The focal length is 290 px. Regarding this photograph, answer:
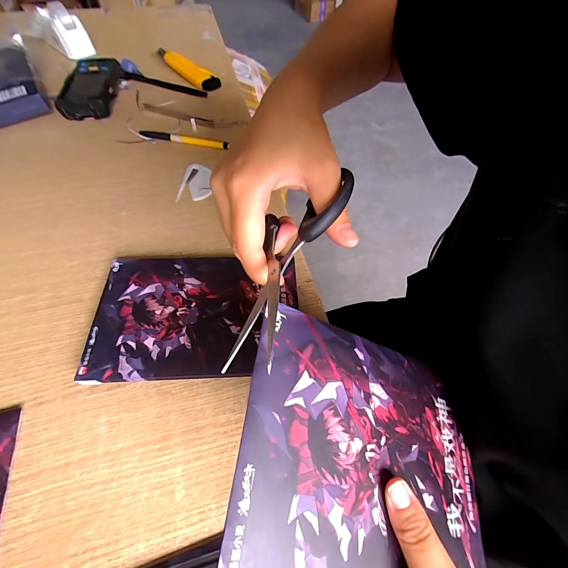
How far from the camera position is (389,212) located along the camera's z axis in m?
1.48

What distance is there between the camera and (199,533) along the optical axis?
0.20m

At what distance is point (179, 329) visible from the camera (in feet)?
0.86

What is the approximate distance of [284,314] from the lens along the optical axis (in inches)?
6.24

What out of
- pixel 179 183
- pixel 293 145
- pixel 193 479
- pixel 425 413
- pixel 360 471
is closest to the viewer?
pixel 360 471

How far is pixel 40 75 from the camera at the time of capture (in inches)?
19.30

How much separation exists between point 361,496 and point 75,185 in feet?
1.50

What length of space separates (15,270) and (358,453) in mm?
375

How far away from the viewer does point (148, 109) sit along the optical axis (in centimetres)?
48.8

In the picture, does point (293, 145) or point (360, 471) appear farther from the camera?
point (293, 145)

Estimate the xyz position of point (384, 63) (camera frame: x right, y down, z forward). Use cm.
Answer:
(9.3, -20.5, 27.3)

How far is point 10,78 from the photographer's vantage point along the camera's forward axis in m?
0.45

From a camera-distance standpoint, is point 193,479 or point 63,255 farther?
point 63,255

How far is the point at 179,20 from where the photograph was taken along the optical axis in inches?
29.02

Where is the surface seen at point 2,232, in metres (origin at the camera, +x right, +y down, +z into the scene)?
(-0.325, -0.060, 0.339)

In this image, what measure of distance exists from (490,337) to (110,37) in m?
1.07

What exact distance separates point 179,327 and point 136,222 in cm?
16.8

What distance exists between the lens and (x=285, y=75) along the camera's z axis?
0.21 metres

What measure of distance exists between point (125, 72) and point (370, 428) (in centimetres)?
69.0

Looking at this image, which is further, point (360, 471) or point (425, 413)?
point (425, 413)

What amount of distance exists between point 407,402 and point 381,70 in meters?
0.29

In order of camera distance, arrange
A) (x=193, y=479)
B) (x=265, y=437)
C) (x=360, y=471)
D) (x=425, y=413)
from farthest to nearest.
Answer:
1. (x=193, y=479)
2. (x=425, y=413)
3. (x=360, y=471)
4. (x=265, y=437)

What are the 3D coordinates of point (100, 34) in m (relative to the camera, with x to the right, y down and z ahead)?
(-0.477, -0.651, 0.766)
